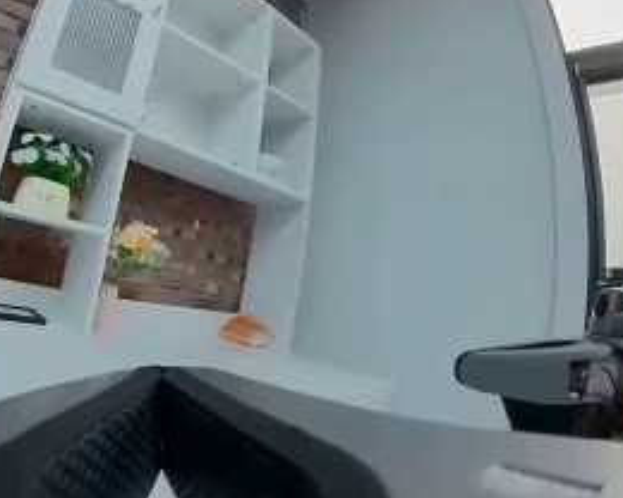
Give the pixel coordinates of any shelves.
[161, 104]
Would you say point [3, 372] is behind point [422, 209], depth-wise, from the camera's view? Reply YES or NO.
NO.
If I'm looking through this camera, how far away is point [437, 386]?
1.346 metres.
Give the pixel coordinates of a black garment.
No black garment in view.
